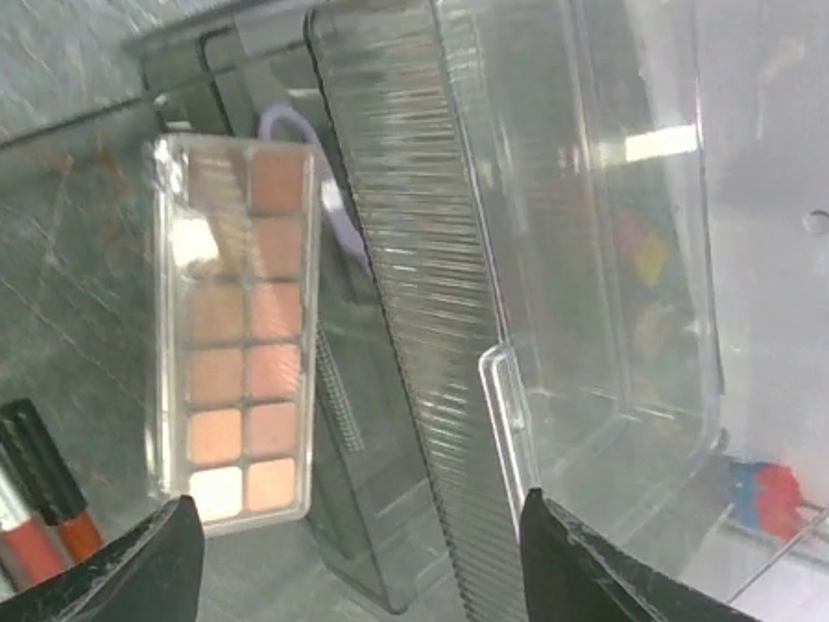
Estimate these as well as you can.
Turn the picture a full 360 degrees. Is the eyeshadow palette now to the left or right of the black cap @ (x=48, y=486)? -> right
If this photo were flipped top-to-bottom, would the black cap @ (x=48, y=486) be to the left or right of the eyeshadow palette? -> left
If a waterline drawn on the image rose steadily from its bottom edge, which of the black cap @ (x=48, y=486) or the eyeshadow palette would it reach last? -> the eyeshadow palette
